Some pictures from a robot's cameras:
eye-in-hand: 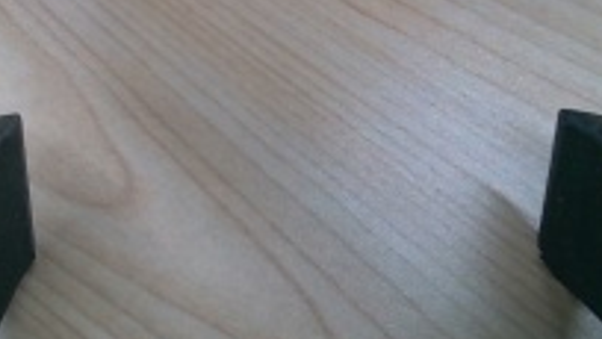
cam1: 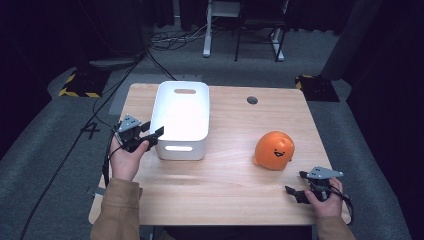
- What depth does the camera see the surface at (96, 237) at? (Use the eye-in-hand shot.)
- Approximately 10.2 cm
